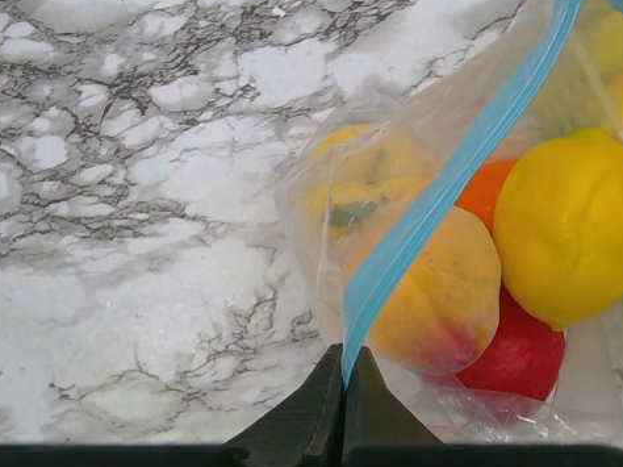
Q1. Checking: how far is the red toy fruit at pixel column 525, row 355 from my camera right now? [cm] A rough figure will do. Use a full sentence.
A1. The z-distance from the camera to the red toy fruit at pixel column 525, row 355 is 24 centimetres.

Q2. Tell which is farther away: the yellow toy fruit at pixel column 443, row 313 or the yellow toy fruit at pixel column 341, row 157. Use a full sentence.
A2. Between the yellow toy fruit at pixel column 443, row 313 and the yellow toy fruit at pixel column 341, row 157, the greater distance from the camera belongs to the yellow toy fruit at pixel column 341, row 157.

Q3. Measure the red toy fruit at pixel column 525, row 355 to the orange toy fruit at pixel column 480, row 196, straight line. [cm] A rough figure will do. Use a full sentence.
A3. The red toy fruit at pixel column 525, row 355 and the orange toy fruit at pixel column 480, row 196 are 8 centimetres apart.

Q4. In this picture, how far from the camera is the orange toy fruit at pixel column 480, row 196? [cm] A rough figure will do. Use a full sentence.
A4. In camera coordinates, the orange toy fruit at pixel column 480, row 196 has a depth of 25 centimetres.

